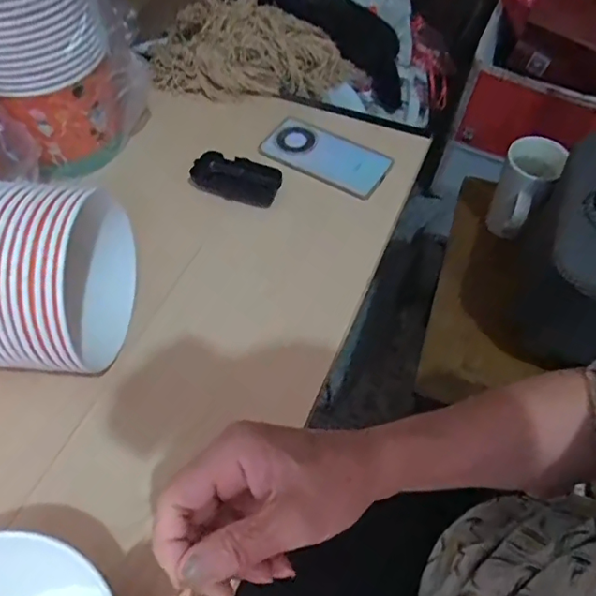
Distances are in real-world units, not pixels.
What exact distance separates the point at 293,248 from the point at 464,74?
765 mm

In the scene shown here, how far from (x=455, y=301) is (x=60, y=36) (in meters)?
0.576

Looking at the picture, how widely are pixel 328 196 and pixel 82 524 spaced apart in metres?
0.436

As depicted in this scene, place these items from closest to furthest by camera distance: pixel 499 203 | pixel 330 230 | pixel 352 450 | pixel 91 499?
1. pixel 352 450
2. pixel 91 499
3. pixel 330 230
4. pixel 499 203

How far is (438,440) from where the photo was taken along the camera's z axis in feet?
1.017

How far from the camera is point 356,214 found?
2.096 ft

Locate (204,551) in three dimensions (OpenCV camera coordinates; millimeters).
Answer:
(-46, 126, 261)

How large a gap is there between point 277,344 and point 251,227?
146 millimetres

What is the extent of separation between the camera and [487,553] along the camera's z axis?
405 mm

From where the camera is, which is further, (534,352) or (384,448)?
(534,352)

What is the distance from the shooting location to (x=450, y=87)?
3.713 ft

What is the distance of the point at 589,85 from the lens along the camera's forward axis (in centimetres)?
122.2

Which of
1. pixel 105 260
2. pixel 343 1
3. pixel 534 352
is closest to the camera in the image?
pixel 105 260

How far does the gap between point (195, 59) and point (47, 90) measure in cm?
23.9

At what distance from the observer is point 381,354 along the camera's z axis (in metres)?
1.161

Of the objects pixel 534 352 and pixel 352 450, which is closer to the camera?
pixel 352 450

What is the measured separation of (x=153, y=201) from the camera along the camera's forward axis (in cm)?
64.6

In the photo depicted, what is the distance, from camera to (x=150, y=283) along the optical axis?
57.5 cm

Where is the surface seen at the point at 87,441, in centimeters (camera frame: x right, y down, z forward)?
(-19.1, 13.1, 47.7)

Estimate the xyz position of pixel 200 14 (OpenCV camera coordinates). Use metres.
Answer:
(-0.146, -0.424, 0.786)

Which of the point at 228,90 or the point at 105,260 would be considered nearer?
the point at 105,260

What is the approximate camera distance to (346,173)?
0.659m

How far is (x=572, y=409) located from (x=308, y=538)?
213 millimetres
